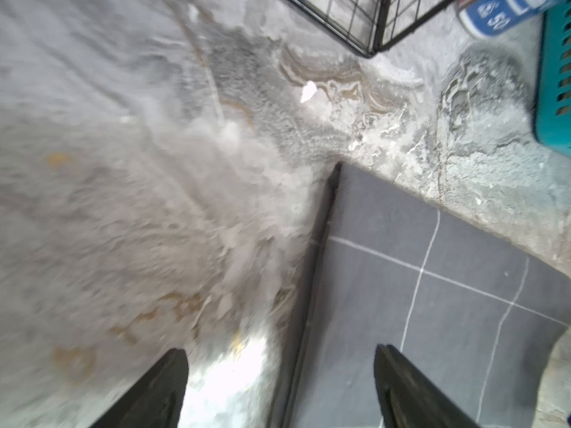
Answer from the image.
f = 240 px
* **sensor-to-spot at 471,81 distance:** 18 centimeters
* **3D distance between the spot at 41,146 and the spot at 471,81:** 25 centimeters
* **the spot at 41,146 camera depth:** 9 centimeters
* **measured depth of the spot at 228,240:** 11 centimeters
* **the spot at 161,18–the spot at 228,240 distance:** 9 centimeters
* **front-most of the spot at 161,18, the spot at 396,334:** The spot at 161,18
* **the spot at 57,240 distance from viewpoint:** 9 centimeters
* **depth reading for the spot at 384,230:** 14 centimeters
